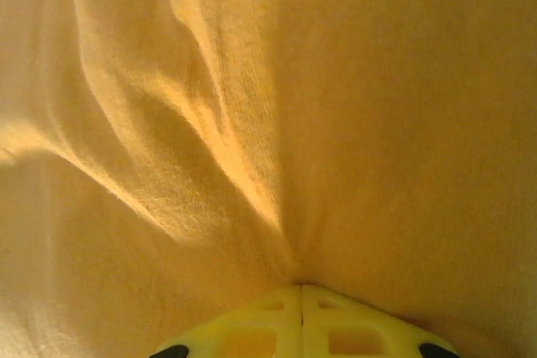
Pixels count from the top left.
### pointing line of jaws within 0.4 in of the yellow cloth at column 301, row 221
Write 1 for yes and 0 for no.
0

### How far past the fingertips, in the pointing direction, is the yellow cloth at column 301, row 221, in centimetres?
0.5

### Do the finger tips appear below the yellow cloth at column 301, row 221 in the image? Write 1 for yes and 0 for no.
1

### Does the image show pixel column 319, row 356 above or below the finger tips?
below

